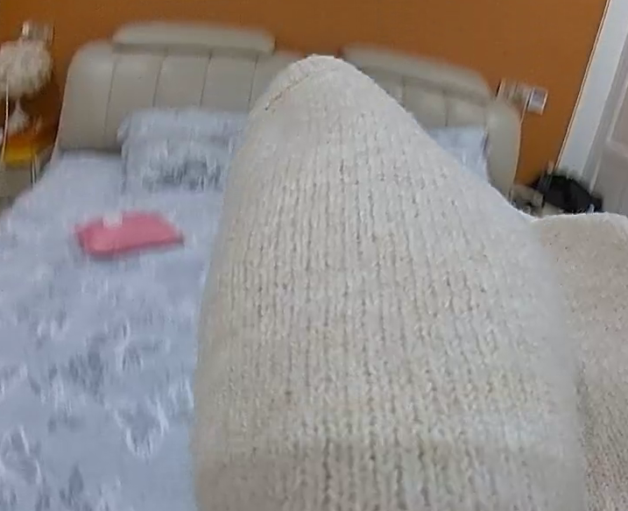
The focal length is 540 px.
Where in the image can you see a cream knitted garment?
(378, 338)

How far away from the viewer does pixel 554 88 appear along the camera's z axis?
7.683 ft

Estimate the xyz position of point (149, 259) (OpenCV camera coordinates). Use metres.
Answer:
(-0.375, -0.001, 1.196)

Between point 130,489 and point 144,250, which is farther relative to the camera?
point 144,250

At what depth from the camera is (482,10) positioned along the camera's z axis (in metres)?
2.160

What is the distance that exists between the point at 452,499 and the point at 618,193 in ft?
8.569

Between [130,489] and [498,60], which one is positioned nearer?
[130,489]

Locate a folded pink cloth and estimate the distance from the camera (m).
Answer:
(130, 233), 1.227 m

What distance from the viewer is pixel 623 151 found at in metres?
2.239

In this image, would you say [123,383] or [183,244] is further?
[183,244]

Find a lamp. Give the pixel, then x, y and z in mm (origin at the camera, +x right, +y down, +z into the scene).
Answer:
(18, 69), at (-1222, -810, 1897)

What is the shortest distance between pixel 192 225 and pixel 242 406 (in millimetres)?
1365

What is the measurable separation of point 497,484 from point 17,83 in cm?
236.3

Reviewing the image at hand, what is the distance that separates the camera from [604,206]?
235.1cm

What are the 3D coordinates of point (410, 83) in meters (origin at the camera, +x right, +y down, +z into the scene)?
(0.357, -0.694, 2.060)

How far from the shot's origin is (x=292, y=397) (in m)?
0.089

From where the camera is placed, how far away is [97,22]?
80.47 inches

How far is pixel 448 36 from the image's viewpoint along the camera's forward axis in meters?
2.199

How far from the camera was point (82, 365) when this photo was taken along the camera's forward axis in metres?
0.821

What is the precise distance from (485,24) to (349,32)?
0.606 m
